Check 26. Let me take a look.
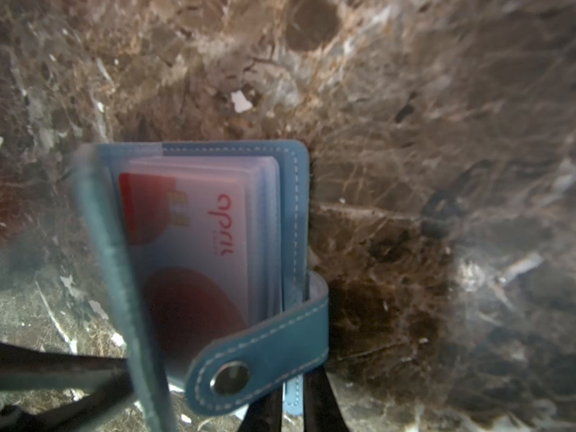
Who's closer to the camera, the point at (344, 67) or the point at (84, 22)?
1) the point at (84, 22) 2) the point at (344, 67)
2) the point at (344, 67)
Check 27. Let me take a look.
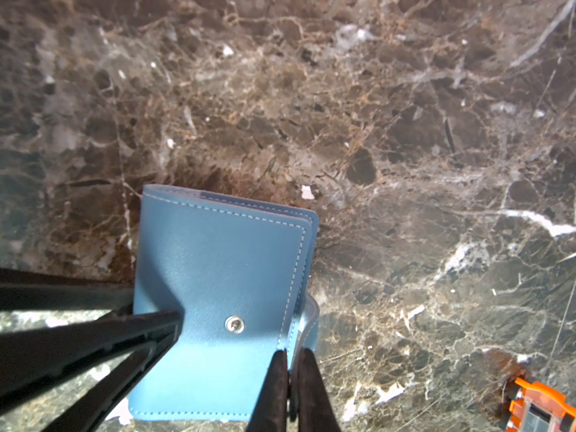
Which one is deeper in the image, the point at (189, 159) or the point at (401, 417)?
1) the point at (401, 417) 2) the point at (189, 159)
1) the point at (401, 417)
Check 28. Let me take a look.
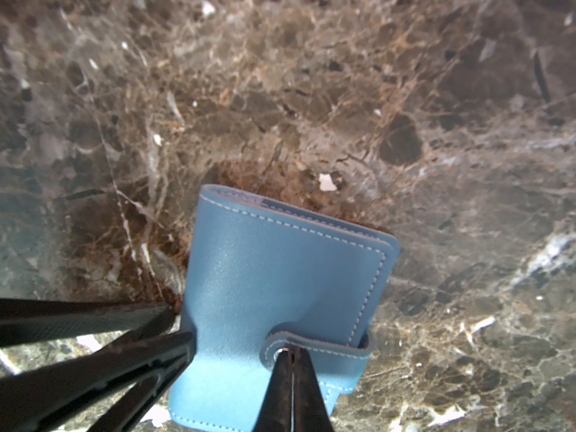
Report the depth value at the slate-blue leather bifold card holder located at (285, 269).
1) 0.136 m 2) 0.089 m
2) 0.089 m
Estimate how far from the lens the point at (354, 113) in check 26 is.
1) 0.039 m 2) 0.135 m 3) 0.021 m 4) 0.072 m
4) 0.072 m
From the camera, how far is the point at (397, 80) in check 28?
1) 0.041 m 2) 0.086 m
2) 0.086 m
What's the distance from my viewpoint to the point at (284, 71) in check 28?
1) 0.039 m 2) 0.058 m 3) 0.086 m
3) 0.086 m
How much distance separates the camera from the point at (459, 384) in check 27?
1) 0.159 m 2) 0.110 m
1) 0.159 m
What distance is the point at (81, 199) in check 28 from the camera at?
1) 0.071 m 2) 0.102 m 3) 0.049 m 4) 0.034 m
2) 0.102 m
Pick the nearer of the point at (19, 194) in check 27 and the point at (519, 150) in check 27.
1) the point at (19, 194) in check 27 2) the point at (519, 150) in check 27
1) the point at (19, 194) in check 27
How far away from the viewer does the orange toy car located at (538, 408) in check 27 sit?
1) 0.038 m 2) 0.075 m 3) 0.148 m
3) 0.148 m
